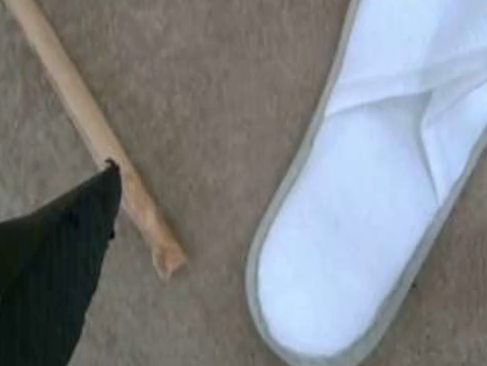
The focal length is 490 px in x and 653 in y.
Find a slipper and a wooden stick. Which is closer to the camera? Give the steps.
Slipper: pixel (447, 13), depth: about 27.8 cm
Wooden stick: pixel (79, 101), depth: about 31.3 cm
Compare the depths: 27.8 < 31.3
Answer: slipper
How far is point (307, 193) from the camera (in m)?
0.290
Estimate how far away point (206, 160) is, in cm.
31.4
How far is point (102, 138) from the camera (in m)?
0.310
